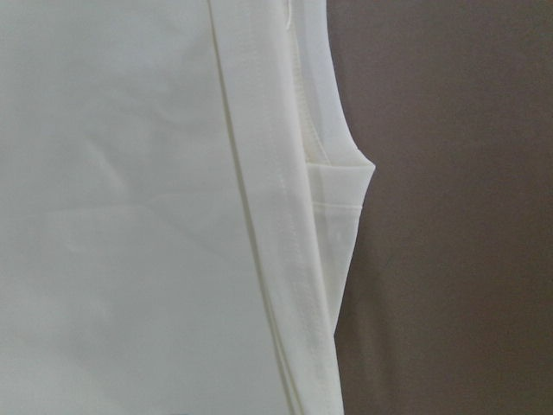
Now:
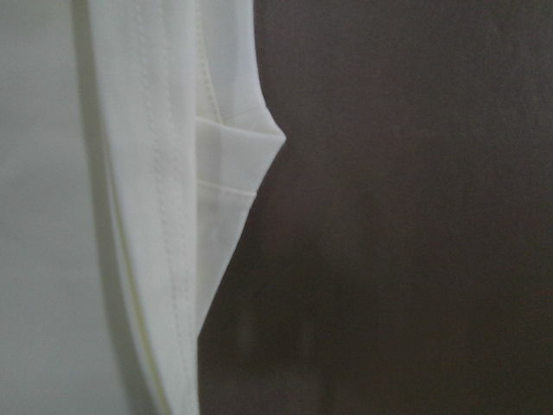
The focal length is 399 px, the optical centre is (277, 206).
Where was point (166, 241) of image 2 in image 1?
[308, 247]
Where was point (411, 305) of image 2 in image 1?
[499, 275]
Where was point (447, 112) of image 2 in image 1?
[496, 124]
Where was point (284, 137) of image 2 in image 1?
[374, 166]
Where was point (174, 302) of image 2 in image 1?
[320, 287]
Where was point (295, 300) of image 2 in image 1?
[404, 280]
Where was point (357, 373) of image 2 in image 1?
[464, 333]
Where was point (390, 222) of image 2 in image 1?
[467, 213]
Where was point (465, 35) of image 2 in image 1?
[498, 65]
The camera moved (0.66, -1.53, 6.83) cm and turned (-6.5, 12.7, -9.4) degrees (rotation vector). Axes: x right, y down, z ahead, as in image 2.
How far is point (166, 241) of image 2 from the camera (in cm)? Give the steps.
Same point in image 1: (308, 247)
Lens distortion: small
Corrected for the turn = (308, 247) rotated by (6.5, -12.7, 9.4) degrees = (216, 199)
Disparity in x = 216 - 166 = 50 px
Pixels from centre = 216 - 277 = -61 px
Depth = (focal length · move right - pixels from centre · move ahead) / disparity = (399 · 0.66 - (-61) · 6.83) / 50 = (263.34 - (-416.63)) / 50 = 679.97 / 50 = 13.6 cm
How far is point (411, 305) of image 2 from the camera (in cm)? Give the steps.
Same point in image 1: (499, 275)
Lens distortion: small
Corrected for the turn = (499, 275) rotated by (6.5, -12.7, 9.4) degrees = (383, 250)
Disparity in y = 250 - 305 = -55 px
Pixels from centre = 250 - 206 = 44 px
Depth = (focal length · move down - pixels from centre · move ahead) / disparity = (399 · (-1.53) - 44 · 6.83) / (-55) = (-610.47 - 300.52) / (-55) = -910.99 / (-55) = 16.6 cm
